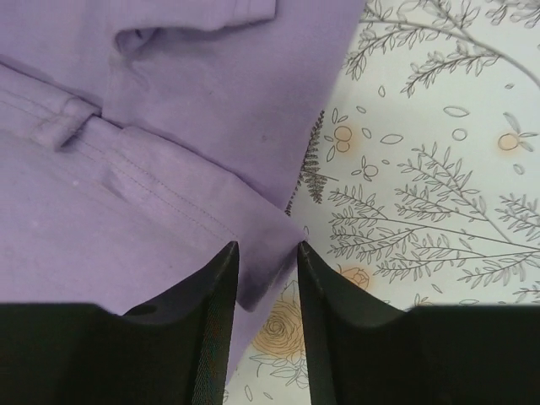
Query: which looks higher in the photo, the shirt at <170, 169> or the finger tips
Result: the shirt at <170, 169>
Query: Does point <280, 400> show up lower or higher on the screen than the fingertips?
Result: lower
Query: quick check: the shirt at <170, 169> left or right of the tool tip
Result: left
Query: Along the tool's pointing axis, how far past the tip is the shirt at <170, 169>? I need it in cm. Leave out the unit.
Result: 4.5
